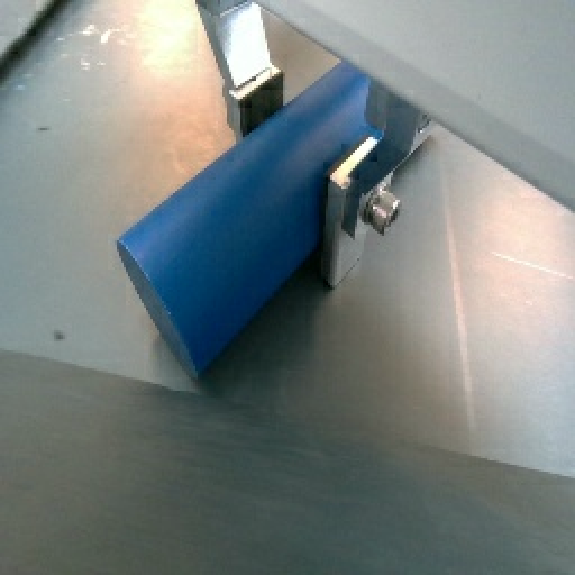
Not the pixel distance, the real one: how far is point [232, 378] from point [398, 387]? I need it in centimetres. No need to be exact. 6 centimetres.
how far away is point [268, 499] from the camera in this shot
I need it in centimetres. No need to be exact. 7 centimetres.
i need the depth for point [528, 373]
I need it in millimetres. 121 millimetres.
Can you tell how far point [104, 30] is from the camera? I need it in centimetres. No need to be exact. 23 centimetres.
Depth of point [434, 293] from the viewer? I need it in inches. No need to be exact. 5 inches.
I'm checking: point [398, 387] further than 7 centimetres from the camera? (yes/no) Yes.
